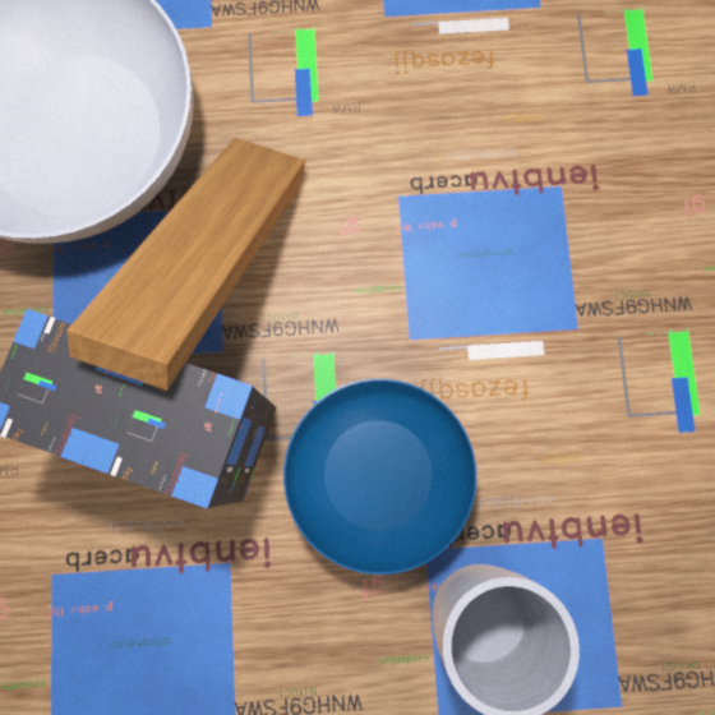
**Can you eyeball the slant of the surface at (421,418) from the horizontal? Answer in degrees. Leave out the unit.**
42

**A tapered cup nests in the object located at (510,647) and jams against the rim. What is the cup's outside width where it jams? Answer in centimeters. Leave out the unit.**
5.2

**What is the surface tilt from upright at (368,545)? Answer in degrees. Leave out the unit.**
49

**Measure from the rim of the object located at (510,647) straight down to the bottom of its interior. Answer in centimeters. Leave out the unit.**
7.3

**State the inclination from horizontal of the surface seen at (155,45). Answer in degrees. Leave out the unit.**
55

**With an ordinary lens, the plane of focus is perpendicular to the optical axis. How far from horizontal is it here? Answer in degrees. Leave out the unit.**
9

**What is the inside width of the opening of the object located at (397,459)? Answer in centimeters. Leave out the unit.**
9.7

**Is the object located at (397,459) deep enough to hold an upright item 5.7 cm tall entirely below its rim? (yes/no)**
no

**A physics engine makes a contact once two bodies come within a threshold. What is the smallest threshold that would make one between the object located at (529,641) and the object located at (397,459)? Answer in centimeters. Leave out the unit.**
1.5

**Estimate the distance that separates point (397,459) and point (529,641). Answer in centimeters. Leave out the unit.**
11.6

